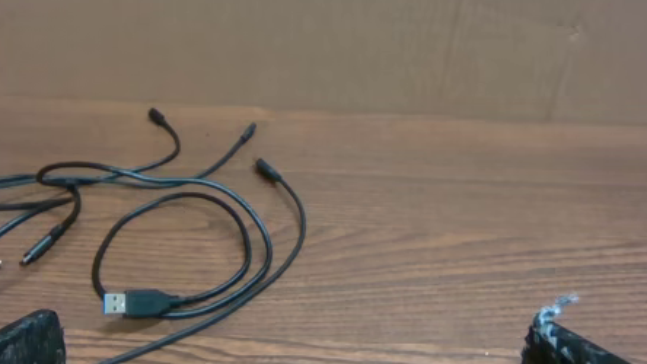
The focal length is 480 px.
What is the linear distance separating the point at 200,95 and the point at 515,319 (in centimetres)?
45.1

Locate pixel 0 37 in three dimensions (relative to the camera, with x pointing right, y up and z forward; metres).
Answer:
(-0.404, 0.181, 0.565)

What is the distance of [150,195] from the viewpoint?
1.393 ft

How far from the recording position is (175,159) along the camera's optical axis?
48.5 cm

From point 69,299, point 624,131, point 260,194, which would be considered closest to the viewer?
point 69,299

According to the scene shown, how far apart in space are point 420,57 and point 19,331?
56.3 centimetres

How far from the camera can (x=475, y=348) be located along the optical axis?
30.4 centimetres

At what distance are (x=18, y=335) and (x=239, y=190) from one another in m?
0.367

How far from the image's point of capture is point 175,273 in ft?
1.124

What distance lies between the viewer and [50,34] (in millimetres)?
564

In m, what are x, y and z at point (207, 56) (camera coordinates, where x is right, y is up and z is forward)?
(-0.145, 0.157, 0.579)

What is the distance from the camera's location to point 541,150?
0.551 meters

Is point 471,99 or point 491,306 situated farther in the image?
point 471,99

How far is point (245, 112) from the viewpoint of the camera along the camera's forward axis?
59.3 cm

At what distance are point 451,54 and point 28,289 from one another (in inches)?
19.83

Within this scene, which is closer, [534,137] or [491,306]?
[491,306]

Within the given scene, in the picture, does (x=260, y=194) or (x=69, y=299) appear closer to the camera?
(x=69, y=299)

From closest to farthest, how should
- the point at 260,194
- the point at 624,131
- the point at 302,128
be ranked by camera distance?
the point at 260,194 → the point at 302,128 → the point at 624,131

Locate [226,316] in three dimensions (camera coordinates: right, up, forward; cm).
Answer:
(-6.4, -8.9, 31.1)

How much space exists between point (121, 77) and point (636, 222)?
0.587 m

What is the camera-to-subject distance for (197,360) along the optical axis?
28.1cm

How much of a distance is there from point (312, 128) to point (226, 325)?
1.011 feet

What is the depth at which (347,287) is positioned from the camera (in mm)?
343
